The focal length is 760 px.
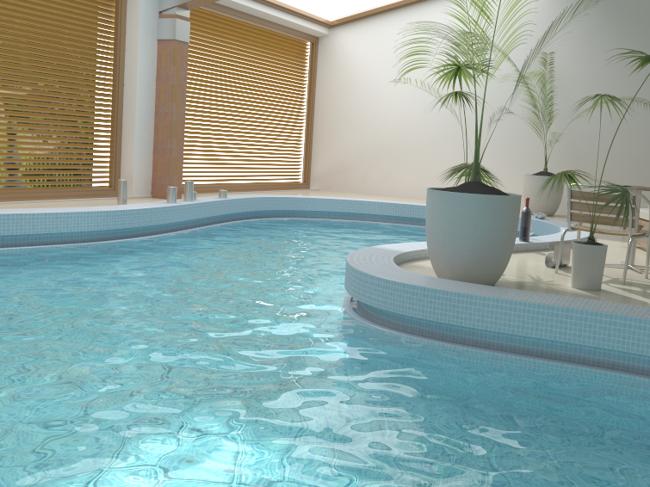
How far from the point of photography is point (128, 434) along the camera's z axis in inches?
118

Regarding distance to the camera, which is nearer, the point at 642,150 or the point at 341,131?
the point at 642,150

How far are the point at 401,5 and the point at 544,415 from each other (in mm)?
11777

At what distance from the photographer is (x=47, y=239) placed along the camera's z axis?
764cm

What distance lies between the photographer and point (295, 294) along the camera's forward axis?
5897 millimetres

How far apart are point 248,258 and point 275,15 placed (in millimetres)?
6905

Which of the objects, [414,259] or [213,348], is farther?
[414,259]

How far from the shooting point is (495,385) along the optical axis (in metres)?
3.87

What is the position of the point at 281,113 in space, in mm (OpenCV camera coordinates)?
(-833, -2483, 14524)

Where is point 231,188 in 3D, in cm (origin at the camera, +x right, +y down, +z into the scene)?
(-158, -92, 1296)

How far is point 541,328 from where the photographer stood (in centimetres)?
434

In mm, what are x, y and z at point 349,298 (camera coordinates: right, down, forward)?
(185, 416, 5837)

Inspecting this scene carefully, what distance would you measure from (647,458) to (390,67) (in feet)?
39.6

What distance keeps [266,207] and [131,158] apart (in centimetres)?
208

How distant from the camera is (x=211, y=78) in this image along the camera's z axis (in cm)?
1256

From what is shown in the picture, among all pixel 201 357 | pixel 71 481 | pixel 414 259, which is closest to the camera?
pixel 71 481

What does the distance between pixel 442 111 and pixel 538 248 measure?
6901mm

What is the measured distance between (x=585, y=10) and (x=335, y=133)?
16.9 feet

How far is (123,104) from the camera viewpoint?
34.4 ft

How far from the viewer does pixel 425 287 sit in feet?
15.3

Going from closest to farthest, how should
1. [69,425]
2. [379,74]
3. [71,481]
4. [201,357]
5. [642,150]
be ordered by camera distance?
[71,481] → [69,425] → [201,357] → [642,150] → [379,74]

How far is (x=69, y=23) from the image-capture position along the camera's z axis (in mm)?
9825

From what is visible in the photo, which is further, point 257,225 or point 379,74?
point 379,74
